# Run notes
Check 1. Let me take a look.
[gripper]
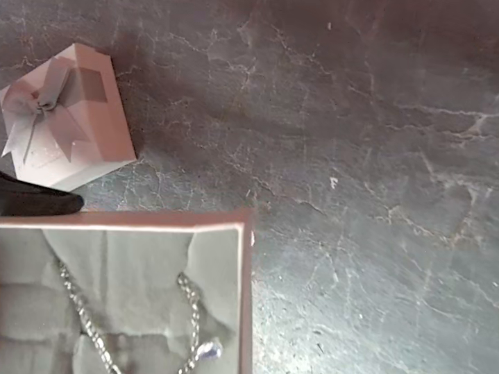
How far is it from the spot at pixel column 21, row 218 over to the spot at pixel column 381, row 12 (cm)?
19.6 cm.
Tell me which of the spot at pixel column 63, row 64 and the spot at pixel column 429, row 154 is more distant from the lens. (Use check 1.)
The spot at pixel column 63, row 64.
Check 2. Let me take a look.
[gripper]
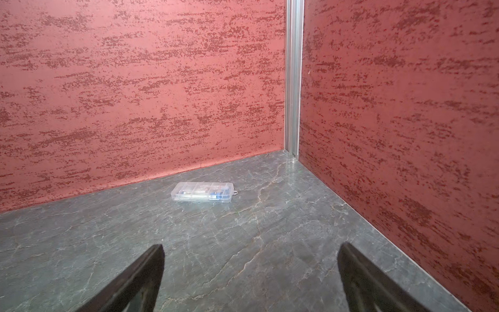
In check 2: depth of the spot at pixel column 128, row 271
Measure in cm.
7.3 cm.
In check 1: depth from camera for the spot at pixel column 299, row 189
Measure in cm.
26.3 cm.
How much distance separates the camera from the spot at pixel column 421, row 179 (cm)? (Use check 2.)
25.1 cm.
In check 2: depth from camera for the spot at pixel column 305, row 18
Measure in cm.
41.3 cm.
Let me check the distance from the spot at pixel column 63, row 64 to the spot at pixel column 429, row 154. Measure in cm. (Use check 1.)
21.7 cm.
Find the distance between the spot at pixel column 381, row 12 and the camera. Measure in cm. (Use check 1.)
24.1 cm.
